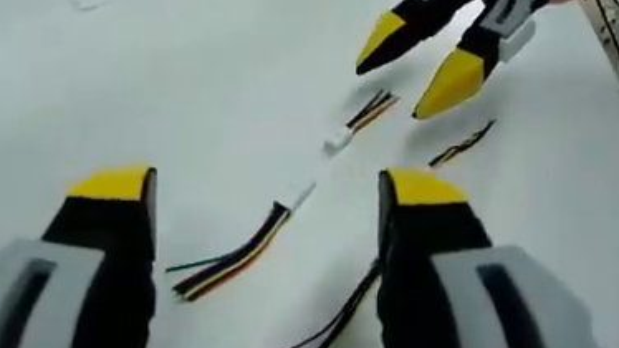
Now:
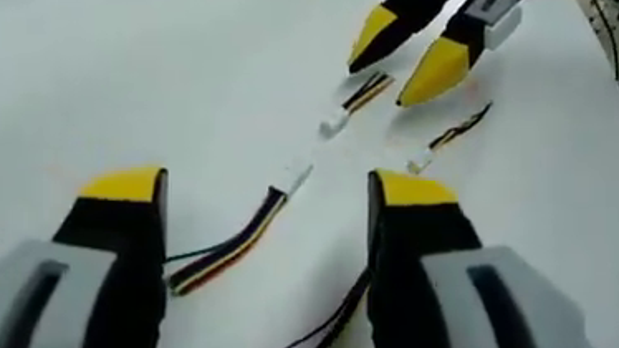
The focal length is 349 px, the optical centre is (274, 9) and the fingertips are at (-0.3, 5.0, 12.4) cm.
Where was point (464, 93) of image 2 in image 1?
[476, 107]
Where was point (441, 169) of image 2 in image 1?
[448, 175]
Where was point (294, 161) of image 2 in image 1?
[297, 179]
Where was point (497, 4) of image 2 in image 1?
[511, 17]
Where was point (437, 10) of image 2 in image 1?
[448, 18]
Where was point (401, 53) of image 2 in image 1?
[410, 60]
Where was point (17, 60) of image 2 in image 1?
[32, 75]
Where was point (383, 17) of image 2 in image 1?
[392, 22]
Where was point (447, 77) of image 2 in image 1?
[463, 89]
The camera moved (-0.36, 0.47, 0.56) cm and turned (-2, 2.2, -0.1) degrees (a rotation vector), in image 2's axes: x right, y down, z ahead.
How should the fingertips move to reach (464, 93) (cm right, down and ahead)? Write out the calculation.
Match in image 1: (476, 107)
Lens distortion: too large to triangulate
Depth ≈ 22.6 cm
Right of the camera ≈ 14.1 cm
Down from the camera ≈ 6.3 cm
From the fingertips = (right, down, depth) - fingertips = (14.1, 6.3, 22.6) - (-0.3, 5.0, 12.4) = (14.4, 1.3, 10.2) cm
Between the fingers? no
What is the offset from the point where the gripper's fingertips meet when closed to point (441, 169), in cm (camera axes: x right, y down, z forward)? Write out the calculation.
Match in image 1: (448, 175)
Lens distortion: too large to triangulate
Depth ≈ 16.4 cm
Right of the camera ≈ 9.3 cm
Down from the camera ≈ 9.0 cm
From the fingertips = (right, down, depth) - fingertips = (9.3, 9.0, 16.4) - (-0.3, 5.0, 12.4) = (9.6, 4.0, 4.0) cm
Between the fingers? no
